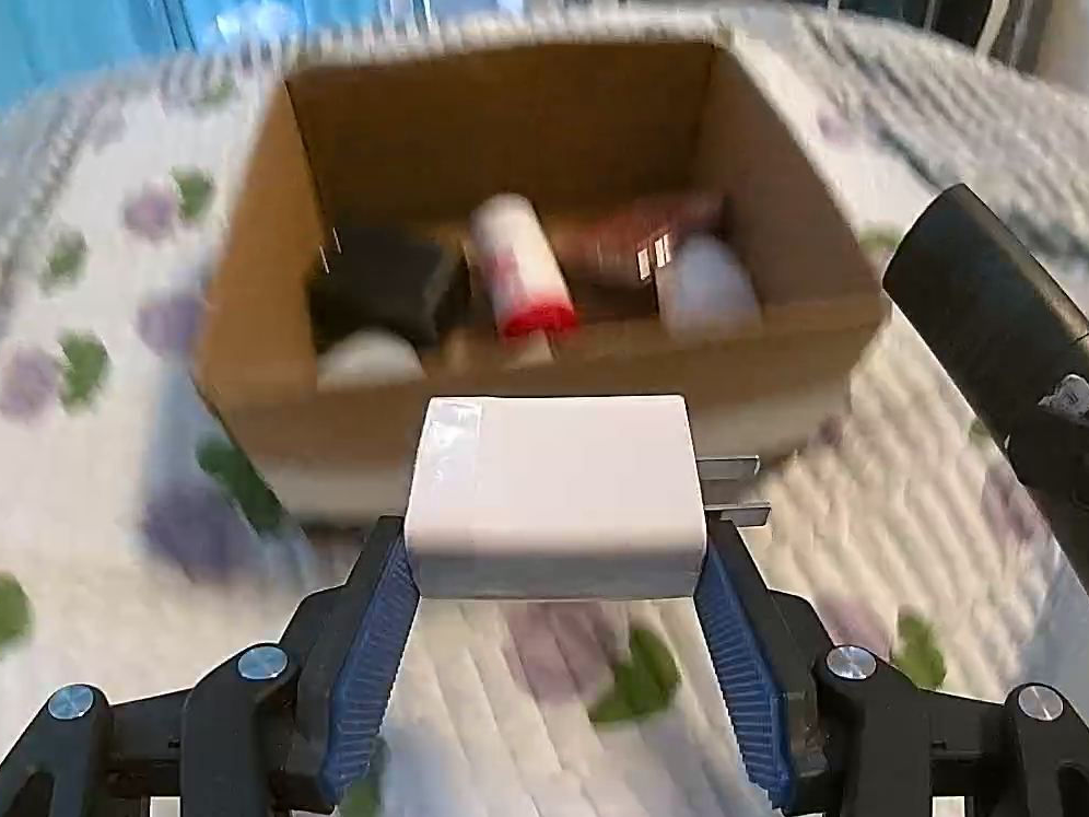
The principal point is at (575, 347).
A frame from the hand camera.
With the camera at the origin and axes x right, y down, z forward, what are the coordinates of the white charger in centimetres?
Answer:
(0.1, 2.2, 11.2)
